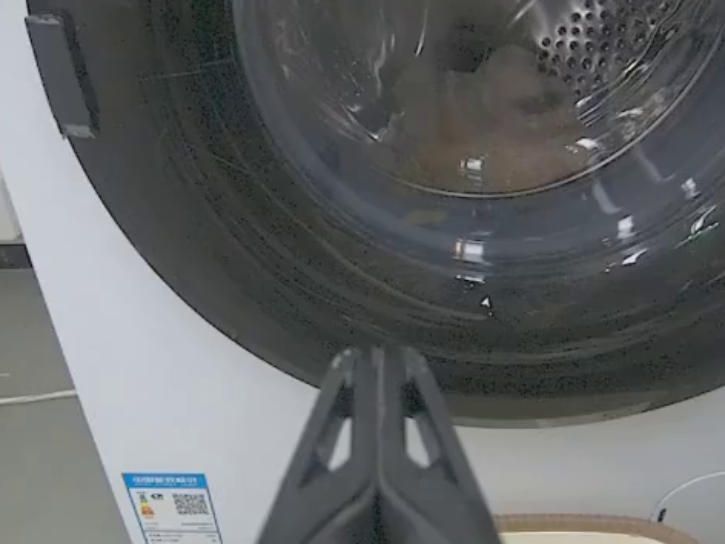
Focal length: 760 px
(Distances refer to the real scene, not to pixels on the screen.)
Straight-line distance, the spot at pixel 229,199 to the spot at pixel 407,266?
12cm.
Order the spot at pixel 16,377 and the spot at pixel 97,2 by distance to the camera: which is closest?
The spot at pixel 97,2.
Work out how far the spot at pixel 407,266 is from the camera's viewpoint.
47cm.
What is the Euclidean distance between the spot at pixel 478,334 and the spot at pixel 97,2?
27cm.
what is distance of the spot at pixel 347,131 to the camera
47cm.
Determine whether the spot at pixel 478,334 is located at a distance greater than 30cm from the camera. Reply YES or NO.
YES.
